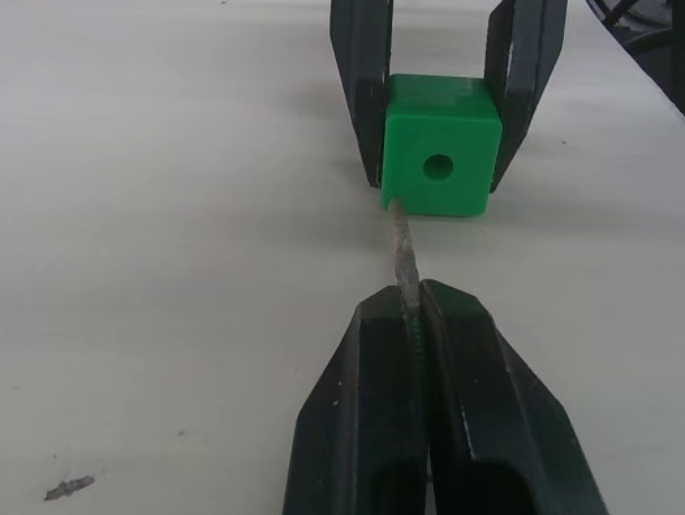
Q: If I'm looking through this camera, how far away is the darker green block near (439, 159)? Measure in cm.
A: about 12.9 cm
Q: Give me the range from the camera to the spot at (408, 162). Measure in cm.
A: about 12.6 cm
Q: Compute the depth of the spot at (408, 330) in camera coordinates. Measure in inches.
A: about 3.1 in
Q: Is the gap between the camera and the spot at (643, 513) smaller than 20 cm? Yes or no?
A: yes
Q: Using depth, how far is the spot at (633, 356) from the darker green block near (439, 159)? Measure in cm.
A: about 6.4 cm
